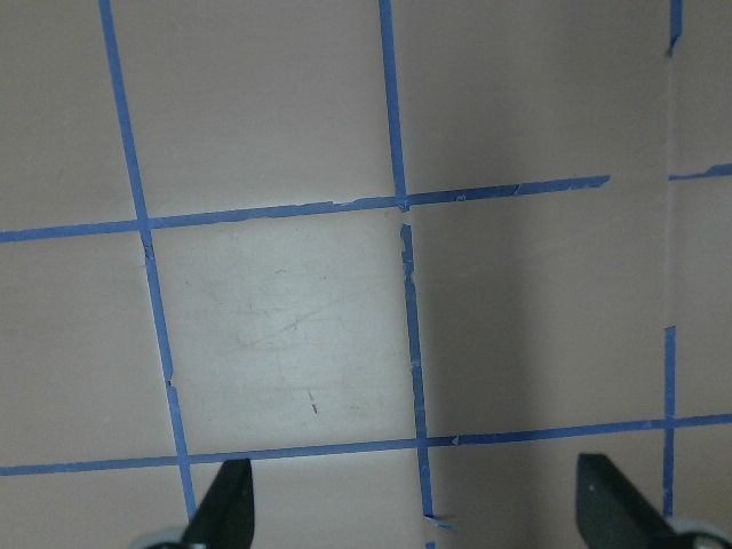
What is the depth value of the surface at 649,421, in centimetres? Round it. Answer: About 52 centimetres.
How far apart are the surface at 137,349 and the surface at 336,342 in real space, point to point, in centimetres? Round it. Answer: About 19 centimetres.
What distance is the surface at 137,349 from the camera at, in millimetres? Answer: About 507 millimetres.
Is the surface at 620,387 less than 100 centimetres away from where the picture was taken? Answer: Yes.
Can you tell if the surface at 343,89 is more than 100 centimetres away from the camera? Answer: No.
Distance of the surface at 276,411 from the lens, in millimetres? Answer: About 519 millimetres.
